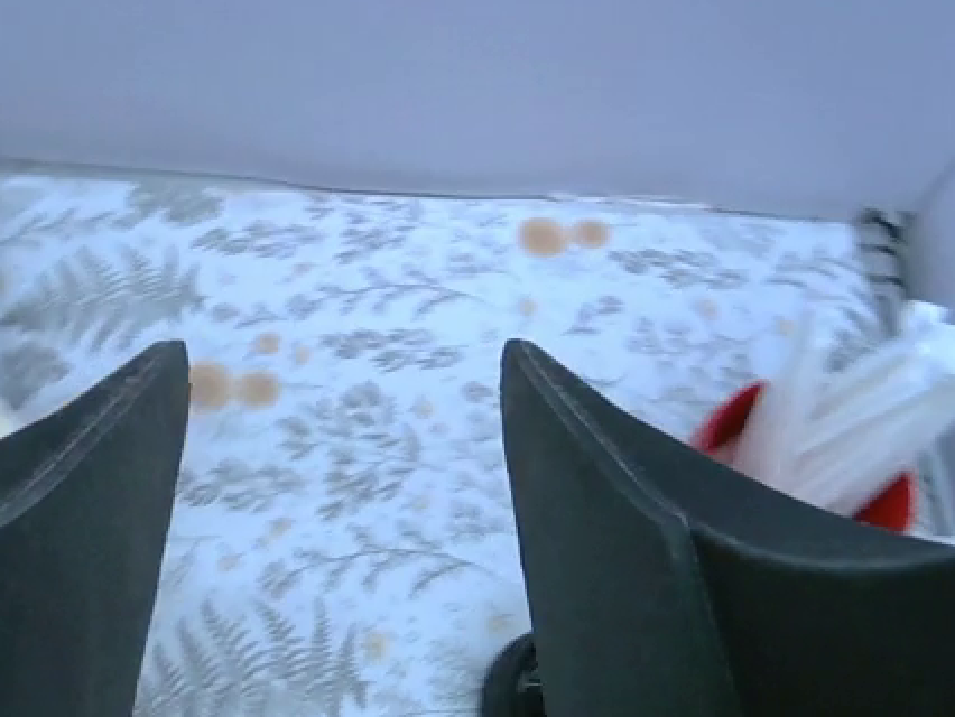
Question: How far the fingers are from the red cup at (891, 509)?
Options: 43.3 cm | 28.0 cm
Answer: 43.3 cm

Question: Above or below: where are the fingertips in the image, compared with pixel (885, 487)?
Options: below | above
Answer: above

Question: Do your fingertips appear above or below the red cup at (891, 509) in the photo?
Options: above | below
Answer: above

